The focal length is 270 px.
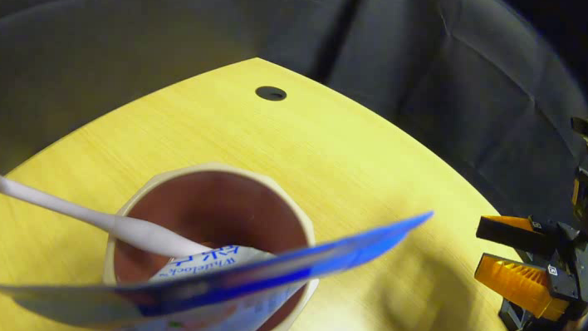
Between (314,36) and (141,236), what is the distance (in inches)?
25.62

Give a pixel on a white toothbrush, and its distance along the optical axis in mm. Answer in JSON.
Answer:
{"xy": [56, 206], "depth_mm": 70}

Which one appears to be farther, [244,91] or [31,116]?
[244,91]

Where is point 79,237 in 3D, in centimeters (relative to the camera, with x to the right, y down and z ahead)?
(-21.2, 7.4, 19.2)

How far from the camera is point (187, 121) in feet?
1.174

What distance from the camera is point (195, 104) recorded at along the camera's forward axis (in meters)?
0.392

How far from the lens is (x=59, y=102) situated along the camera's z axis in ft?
0.704

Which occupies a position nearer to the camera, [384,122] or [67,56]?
[67,56]

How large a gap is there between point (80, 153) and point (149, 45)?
18.9 centimetres

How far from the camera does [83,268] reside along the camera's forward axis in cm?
17.3

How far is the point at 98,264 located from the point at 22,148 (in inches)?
8.09

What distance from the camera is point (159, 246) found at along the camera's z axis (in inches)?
3.43

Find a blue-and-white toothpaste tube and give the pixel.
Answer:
(214,285)

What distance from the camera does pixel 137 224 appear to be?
0.272 ft

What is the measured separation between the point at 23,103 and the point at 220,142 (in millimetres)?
254

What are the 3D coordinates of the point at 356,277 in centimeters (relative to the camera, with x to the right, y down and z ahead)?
(7.6, 13.1, 26.5)

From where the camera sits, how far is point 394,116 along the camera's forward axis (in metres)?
0.806

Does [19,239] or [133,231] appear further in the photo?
[19,239]

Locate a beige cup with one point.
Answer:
[217, 208]

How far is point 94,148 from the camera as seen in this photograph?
0.912 feet
